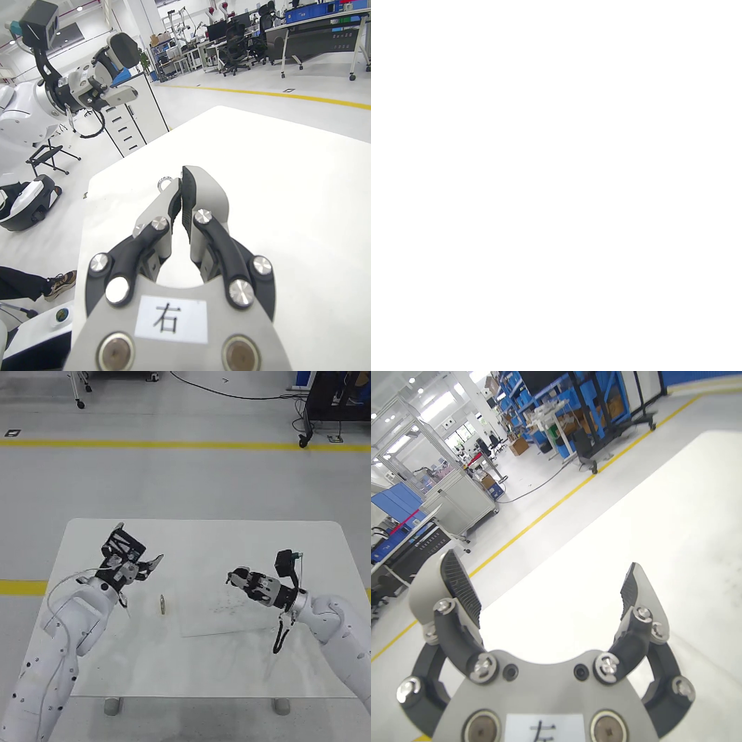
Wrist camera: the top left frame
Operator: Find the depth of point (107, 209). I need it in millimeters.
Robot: 449 millimeters
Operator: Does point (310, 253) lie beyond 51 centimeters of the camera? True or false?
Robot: False
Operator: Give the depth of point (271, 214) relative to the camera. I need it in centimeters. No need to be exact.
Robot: 27 centimeters
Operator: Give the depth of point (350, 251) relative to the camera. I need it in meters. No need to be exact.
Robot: 0.20 meters
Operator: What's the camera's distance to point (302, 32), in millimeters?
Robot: 2194 millimeters
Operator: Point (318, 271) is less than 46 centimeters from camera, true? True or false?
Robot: True
